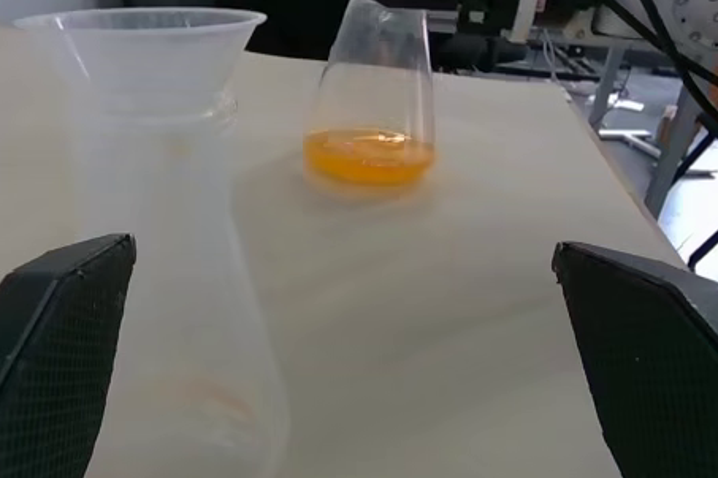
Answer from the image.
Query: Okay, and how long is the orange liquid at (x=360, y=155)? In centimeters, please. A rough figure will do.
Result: 9 cm
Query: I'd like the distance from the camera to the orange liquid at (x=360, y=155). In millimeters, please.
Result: 409 mm
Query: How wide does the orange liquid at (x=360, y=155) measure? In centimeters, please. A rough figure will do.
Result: 4 cm
